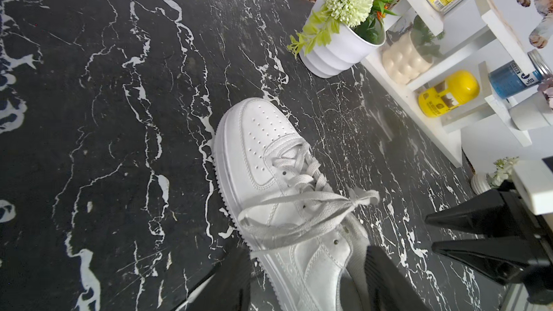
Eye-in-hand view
Which sits closer to the camera, the shoe or the yellow jar, in this frame?
=> The shoe.
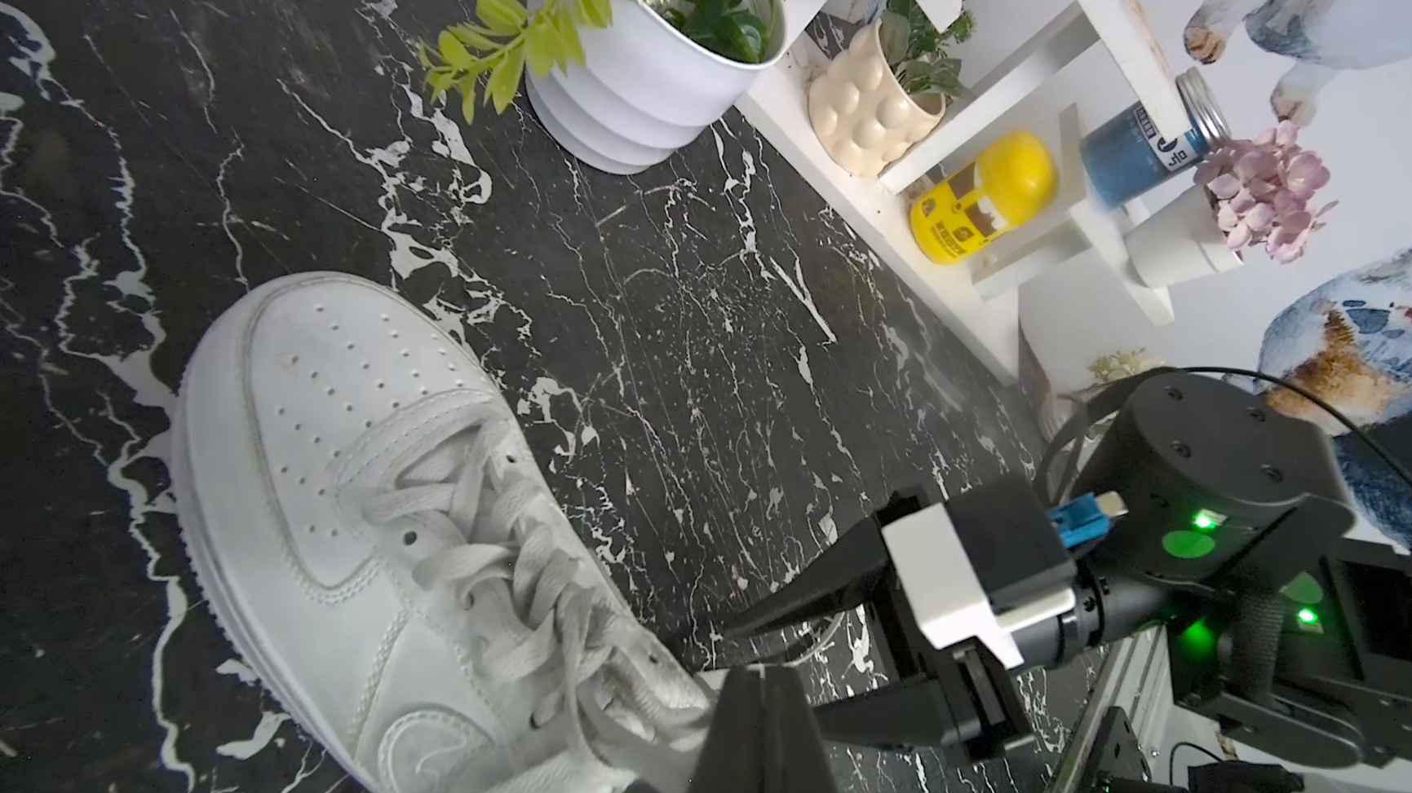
Which sits closer to the camera, the shoe or the white flower pot at column 873, row 121, in this frame?
=> The shoe.
